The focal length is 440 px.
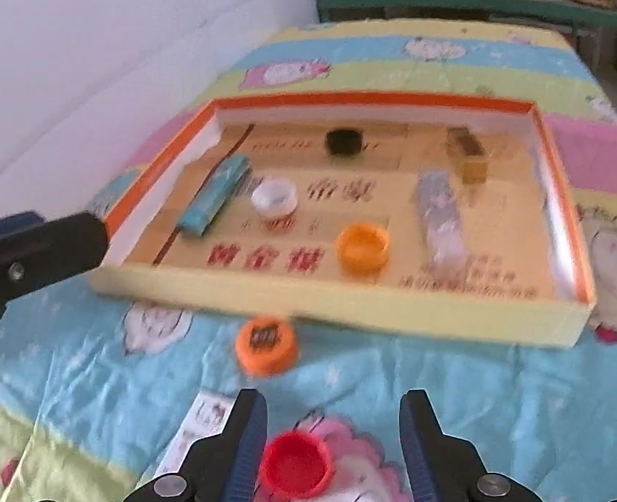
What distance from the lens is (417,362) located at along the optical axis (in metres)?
0.20

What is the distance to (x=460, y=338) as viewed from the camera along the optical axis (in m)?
0.21

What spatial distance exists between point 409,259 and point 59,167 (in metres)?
0.32

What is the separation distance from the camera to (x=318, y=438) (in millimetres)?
183

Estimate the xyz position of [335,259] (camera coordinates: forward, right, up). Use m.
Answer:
(0.262, 0.016, -0.005)

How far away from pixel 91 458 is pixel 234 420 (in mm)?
144

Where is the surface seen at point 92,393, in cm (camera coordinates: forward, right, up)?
(21.9, -12.4, -7.8)

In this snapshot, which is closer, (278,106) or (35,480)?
(35,480)

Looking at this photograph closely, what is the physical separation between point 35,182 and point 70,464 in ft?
0.82

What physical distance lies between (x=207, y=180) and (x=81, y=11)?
0.23 meters

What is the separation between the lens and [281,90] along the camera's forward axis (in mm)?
489

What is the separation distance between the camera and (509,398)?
7.08 inches

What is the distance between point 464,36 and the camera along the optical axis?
58.4 centimetres

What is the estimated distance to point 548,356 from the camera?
7.53 inches

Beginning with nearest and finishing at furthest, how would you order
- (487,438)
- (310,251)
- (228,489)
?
(228,489)
(487,438)
(310,251)

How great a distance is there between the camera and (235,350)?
227 mm

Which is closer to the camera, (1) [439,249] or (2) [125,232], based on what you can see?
(1) [439,249]

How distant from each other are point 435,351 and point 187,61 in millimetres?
486

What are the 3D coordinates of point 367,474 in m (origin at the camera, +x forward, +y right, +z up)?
(0.167, 0.024, -0.094)

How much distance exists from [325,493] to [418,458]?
93mm

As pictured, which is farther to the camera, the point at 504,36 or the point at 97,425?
the point at 504,36

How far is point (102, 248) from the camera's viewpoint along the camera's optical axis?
134 millimetres

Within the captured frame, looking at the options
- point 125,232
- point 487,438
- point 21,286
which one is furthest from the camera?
point 125,232
